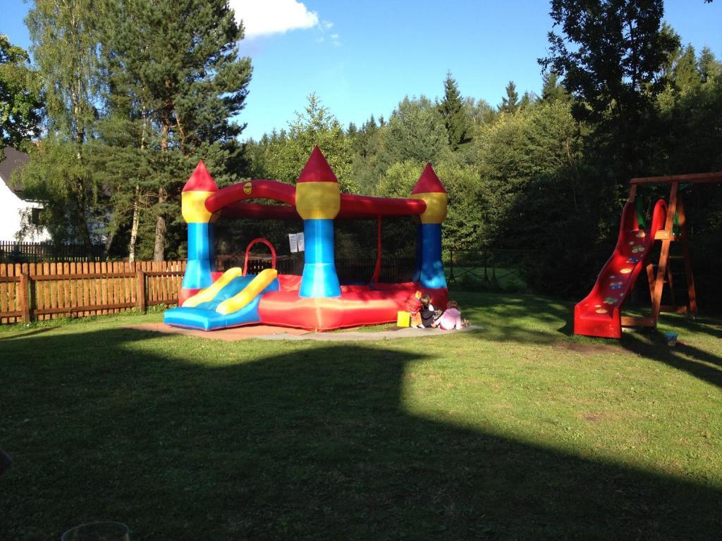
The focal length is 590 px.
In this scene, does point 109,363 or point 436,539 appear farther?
point 109,363

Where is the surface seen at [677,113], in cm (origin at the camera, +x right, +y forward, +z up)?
(1169, 2178, 579)

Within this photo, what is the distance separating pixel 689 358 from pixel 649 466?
5249 mm

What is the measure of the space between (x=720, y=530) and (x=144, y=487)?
365cm

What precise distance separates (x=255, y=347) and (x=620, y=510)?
687 centimetres

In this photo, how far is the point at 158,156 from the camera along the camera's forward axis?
26.0 meters

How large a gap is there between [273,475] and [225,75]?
2551 centimetres

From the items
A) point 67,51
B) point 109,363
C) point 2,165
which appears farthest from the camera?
point 2,165

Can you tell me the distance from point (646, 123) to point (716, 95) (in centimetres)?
1154

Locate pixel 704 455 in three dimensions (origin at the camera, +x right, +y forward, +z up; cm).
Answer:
(276, 473, -148)

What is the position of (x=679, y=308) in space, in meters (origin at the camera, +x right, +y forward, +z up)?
(8.27, 15.34, -0.98)

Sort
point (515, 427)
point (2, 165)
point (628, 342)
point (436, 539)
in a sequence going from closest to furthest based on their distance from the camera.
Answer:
point (436, 539) < point (515, 427) < point (628, 342) < point (2, 165)

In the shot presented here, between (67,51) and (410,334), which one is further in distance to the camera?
(67,51)

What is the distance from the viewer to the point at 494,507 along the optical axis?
12.4 feet

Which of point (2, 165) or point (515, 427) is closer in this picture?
point (515, 427)

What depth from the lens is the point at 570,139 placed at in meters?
39.5

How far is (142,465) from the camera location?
443 centimetres

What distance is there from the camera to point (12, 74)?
103ft

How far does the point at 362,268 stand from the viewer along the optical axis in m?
16.1

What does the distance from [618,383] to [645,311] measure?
8718mm

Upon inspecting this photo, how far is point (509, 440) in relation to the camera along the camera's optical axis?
5.08 meters

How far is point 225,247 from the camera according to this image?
50.1 feet

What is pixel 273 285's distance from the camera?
1307 centimetres
